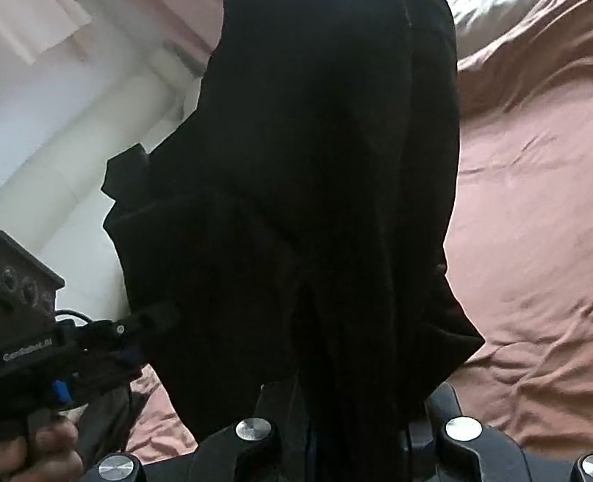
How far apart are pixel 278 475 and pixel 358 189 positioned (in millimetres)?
55

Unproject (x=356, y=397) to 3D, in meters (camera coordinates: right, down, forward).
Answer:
(0.011, 0.030, 0.083)

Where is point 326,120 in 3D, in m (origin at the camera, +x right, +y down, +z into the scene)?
(0.005, -0.023, 0.085)

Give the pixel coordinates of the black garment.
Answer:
(317,142)

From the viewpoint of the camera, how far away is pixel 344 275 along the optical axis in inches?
3.30

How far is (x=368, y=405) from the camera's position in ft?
0.270

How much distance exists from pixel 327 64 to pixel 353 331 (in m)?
0.051

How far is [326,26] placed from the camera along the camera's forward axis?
0.084m

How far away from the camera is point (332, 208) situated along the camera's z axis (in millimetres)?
85

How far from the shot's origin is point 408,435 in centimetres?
8.2

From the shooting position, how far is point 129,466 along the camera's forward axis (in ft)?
0.231

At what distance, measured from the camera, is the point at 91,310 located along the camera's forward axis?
4.567 ft

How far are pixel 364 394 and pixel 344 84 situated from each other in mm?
59

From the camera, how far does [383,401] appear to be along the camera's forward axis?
0.270 feet
